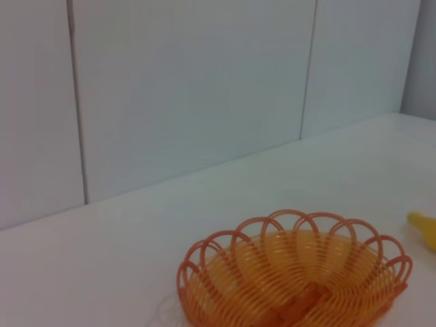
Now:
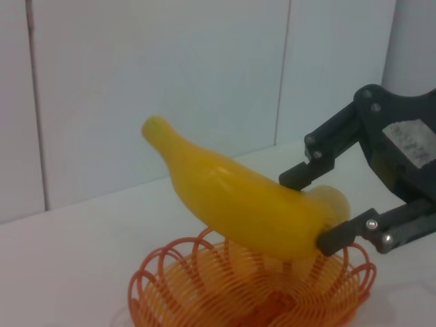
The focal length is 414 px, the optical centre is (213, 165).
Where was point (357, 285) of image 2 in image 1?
[393, 277]
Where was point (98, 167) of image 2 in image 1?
[132, 163]
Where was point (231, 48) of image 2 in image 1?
[258, 44]
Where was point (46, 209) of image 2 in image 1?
[86, 203]
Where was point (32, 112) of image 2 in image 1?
[72, 110]
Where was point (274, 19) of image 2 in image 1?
[301, 14]
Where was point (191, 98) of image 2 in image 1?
[220, 94]
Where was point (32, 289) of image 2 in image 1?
[78, 278]
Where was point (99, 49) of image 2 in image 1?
[134, 48]
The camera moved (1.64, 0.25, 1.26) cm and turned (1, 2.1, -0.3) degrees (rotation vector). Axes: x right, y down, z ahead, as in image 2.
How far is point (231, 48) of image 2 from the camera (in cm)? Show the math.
In image 1: (258, 44)
Lens distortion: small
With the camera's turn undone = (258, 44) rotated by (-1, -2.1, 0.3) degrees = (243, 52)
Disparity in x = 243 − 231 = 12 px
Pixels from centre = 243 − 213 = 30 px
Depth = (focal length × move right − pixels from centre × move ahead) ÷ disparity = (414 × 1.64 − 30 × 1.26) ÷ 12 = (678.96 − 37.8) ÷ 12 = 641.16 ÷ 12 = 53.4 cm
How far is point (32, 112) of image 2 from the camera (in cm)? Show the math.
In image 1: (72, 110)
Lens distortion: small
With the camera's turn undone = (72, 110) rotated by (-1, -2.1, 0.3) degrees = (55, 116)
Disparity in x = 55 − 32 = 23 px
Pixels from centre = 55 − 213 = -158 px
Depth = (focal length × move right − pixels from centre × move ahead) ÷ disparity = (414 × 1.64 − (-158) × 1.26) ÷ 23 = (678.96 − (-199.08)) ÷ 23 = 878.04 ÷ 23 = 38.2 cm
